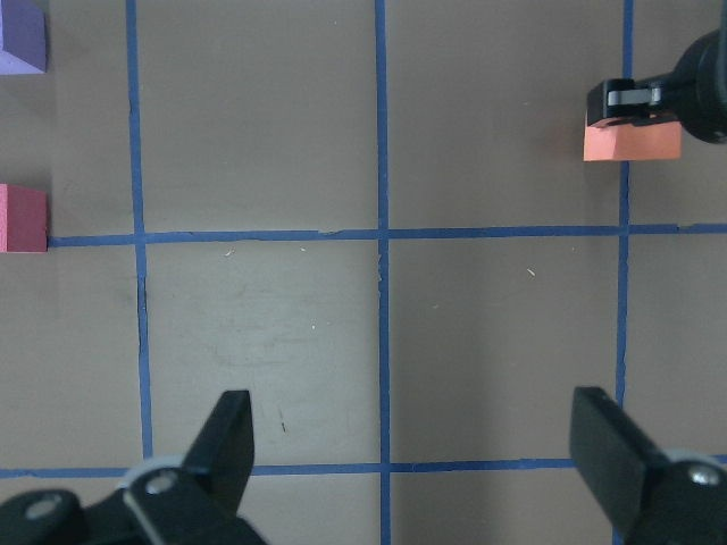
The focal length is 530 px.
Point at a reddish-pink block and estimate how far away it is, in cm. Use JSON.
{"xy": [24, 207], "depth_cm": 47.9}
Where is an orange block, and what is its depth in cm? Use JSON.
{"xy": [621, 142], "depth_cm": 45.0}
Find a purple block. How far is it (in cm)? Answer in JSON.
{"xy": [14, 50], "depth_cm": 45.9}
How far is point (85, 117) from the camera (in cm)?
50.7
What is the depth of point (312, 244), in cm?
51.8
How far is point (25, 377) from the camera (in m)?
0.522
